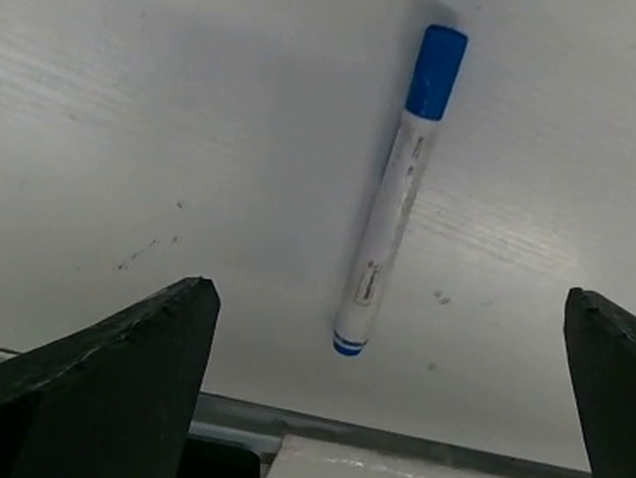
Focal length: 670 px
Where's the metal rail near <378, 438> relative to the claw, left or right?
left

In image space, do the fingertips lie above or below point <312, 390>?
above

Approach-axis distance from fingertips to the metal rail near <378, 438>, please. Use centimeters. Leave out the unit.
4.8

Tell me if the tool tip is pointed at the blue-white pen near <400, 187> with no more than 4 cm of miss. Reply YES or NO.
NO

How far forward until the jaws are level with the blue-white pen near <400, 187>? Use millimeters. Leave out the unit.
98

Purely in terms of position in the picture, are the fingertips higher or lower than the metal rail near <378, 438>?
higher

